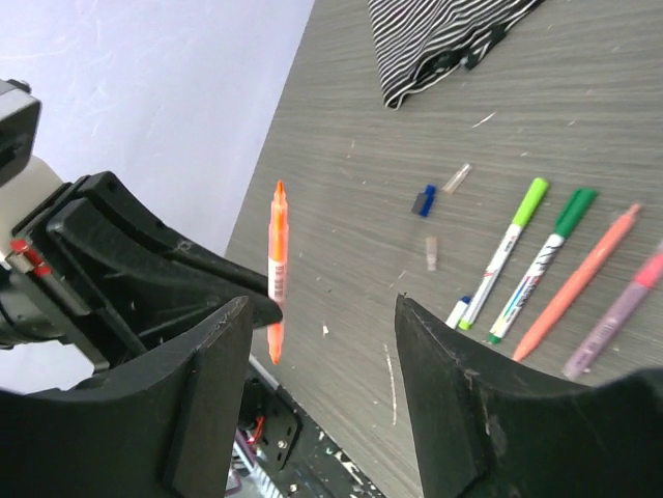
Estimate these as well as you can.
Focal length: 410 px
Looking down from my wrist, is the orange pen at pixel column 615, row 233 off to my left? No.
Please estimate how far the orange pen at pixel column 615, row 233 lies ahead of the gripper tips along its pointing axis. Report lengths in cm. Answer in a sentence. The axial distance from the jaws to the orange pen at pixel column 615, row 233 is 11.3 cm.
